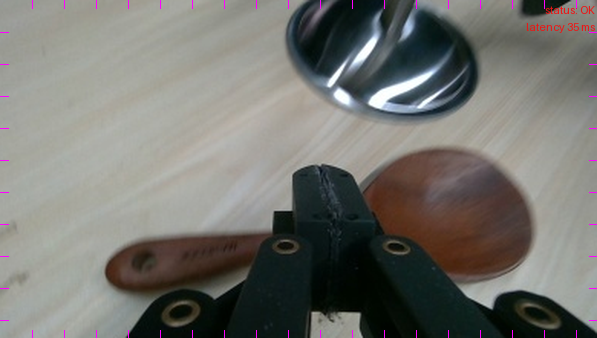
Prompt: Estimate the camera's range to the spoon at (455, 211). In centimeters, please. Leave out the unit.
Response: 17.9

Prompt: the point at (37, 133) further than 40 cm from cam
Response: No.

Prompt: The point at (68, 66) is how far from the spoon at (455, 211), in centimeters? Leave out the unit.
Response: 25.4

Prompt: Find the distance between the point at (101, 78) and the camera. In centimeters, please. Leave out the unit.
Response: 20.9

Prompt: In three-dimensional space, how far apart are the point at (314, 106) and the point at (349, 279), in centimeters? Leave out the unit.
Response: 15.6

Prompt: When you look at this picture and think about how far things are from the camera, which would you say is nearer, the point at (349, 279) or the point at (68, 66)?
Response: point at (349, 279)

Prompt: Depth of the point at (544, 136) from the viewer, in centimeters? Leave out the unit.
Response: 23.0

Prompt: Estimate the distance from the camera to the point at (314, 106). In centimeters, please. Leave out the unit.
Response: 21.9

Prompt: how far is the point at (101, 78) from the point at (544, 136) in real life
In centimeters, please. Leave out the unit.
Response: 29.8

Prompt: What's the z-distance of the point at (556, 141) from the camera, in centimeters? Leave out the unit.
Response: 22.9

